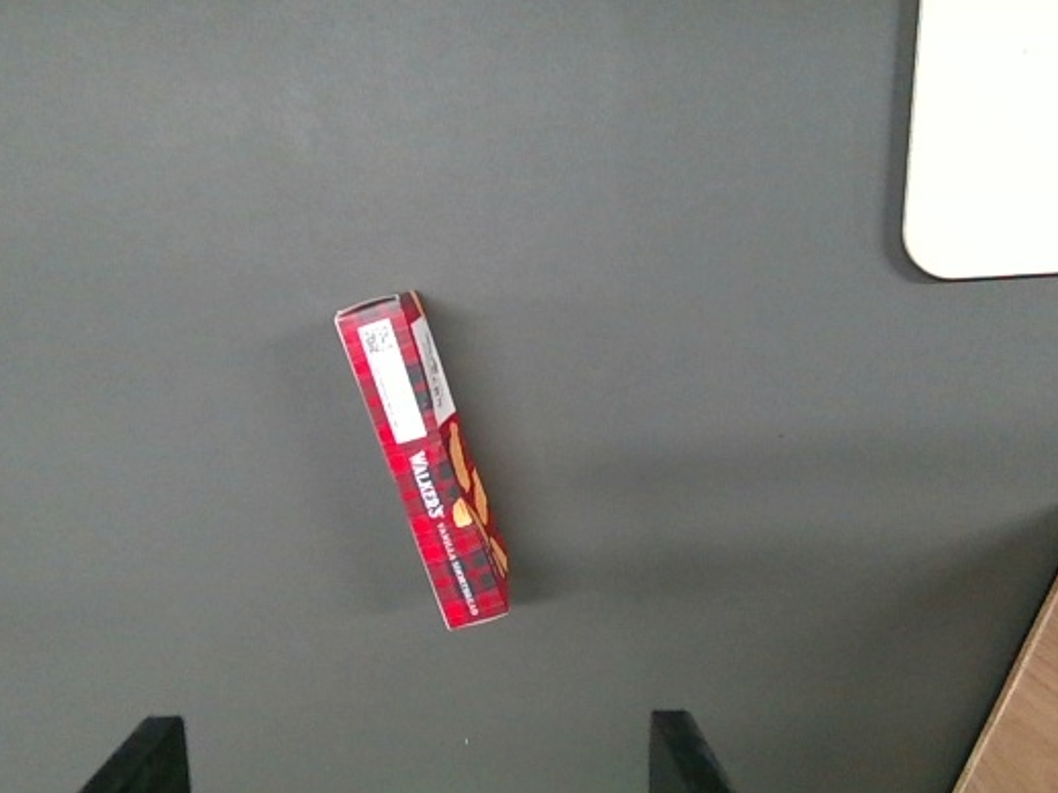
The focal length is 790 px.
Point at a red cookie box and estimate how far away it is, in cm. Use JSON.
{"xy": [427, 467], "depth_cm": 48.6}
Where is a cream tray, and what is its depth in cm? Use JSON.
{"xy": [1018, 127], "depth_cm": 50.0}
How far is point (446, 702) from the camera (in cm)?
64.9
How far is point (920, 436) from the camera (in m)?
0.563
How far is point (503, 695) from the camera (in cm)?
64.3
